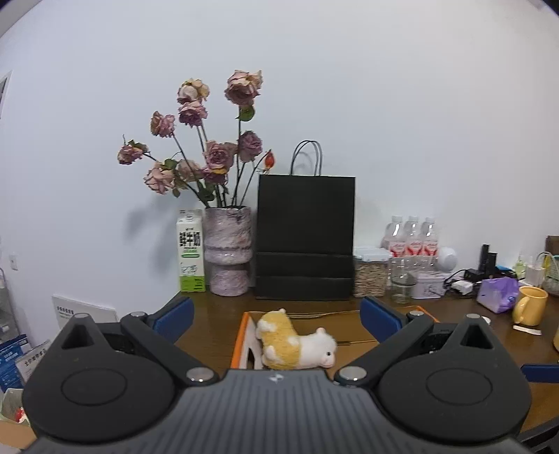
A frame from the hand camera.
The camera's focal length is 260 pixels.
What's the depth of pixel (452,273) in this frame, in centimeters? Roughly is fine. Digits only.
77

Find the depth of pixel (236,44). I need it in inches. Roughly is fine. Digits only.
27

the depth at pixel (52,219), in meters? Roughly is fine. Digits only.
0.81

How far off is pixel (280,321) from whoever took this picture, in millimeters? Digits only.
400

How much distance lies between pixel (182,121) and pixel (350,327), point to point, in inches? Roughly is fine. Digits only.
21

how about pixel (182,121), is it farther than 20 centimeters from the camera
Yes

